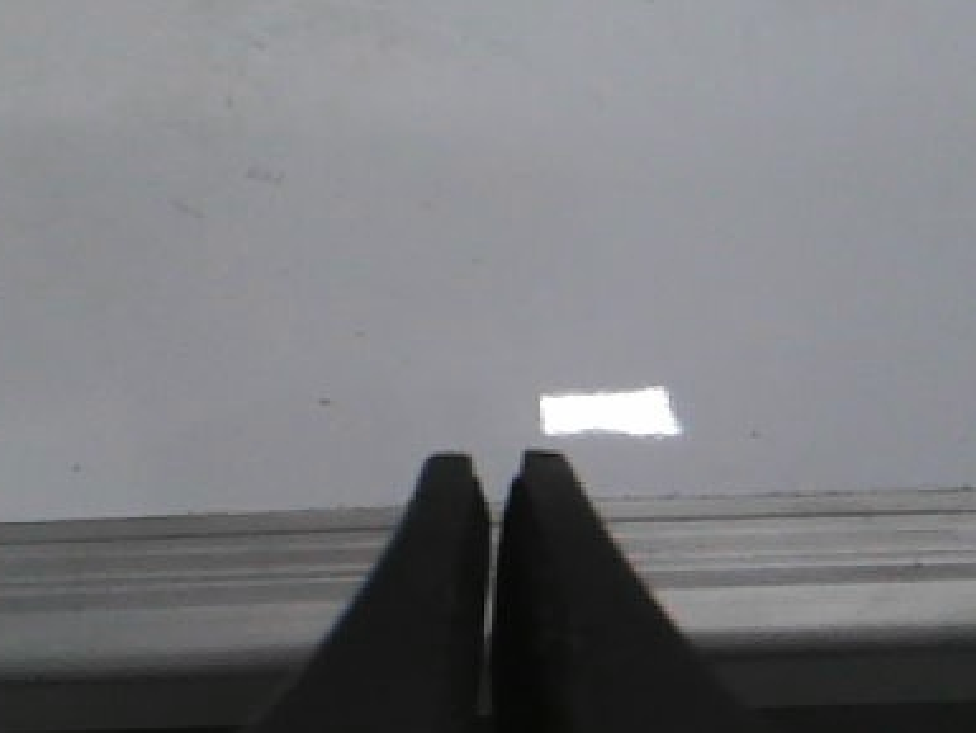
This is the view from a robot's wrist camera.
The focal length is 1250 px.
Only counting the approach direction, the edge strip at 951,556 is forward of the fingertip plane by 5 centimetres.
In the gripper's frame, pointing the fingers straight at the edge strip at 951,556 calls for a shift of 6 centimetres to the right and 4 centimetres down.
